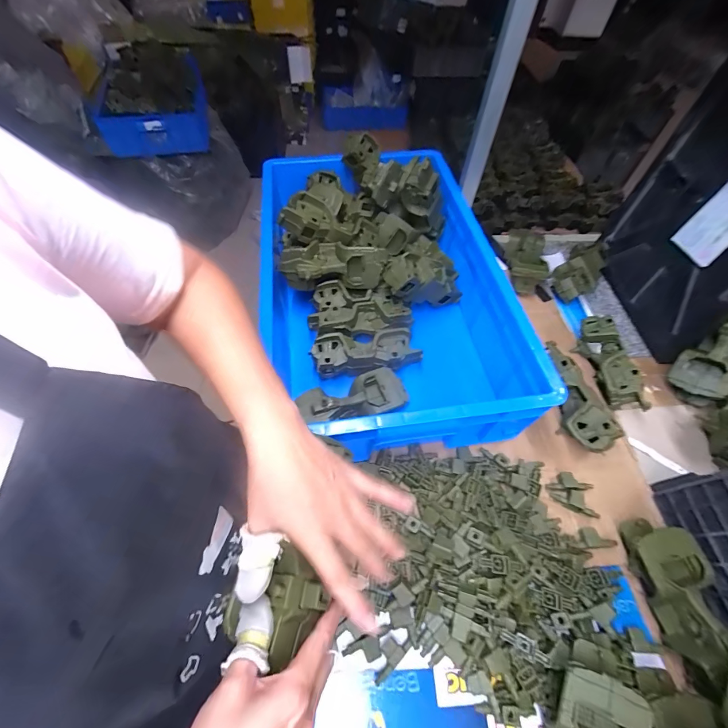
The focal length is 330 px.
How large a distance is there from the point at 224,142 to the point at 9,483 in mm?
2125

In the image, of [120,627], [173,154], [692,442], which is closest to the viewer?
[120,627]

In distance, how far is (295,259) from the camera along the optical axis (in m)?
0.581

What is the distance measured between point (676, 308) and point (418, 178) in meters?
0.526

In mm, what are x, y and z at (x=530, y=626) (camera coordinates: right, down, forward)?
(203, 319, 407)

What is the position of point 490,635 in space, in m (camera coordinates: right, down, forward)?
(0.152, 0.328, 0.402)

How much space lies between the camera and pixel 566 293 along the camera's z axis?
2.277ft

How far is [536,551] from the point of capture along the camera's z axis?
1.428 feet

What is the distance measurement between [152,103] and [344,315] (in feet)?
4.741

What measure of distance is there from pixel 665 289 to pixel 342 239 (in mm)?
618

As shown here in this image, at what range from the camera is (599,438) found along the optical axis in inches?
19.50

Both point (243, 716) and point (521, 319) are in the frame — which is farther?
point (521, 319)

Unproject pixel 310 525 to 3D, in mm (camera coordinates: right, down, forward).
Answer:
(-38, 115, 239)

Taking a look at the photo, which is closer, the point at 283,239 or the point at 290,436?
the point at 290,436

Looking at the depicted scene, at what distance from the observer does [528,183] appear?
5.313 feet

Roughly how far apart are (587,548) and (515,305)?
1.174 ft

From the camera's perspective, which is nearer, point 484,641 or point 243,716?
point 243,716

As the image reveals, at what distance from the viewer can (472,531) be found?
0.443 meters

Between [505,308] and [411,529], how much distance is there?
1.173 feet

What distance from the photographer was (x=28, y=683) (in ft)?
0.418

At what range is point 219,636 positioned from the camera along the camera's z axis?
0.812 ft

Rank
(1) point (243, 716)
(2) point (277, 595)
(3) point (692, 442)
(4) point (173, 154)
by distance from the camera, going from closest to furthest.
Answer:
(1) point (243, 716) → (2) point (277, 595) → (3) point (692, 442) → (4) point (173, 154)

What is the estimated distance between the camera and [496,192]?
1628 mm
